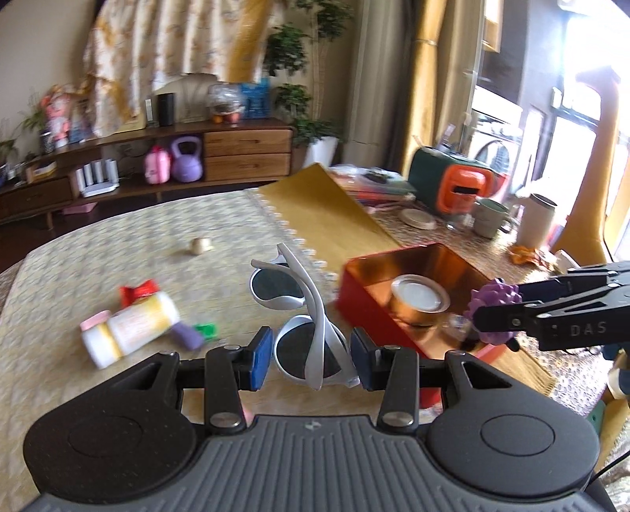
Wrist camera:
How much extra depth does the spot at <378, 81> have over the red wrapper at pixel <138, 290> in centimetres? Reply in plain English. Around 117.7 centimetres deeper.
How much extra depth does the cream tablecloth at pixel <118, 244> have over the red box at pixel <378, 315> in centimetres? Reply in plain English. Around 15.0 centimetres deeper.
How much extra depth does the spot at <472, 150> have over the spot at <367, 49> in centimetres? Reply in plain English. Around 27.0 centimetres deeper.
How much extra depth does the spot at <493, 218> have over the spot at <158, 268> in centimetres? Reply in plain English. Around 17.0 centimetres deeper.
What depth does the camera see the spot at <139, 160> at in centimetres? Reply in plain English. 160.5 centimetres.
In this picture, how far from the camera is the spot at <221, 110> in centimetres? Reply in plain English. Around 151.3 centimetres.
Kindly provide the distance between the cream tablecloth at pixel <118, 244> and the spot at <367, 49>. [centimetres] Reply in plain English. About 173.4 centimetres.
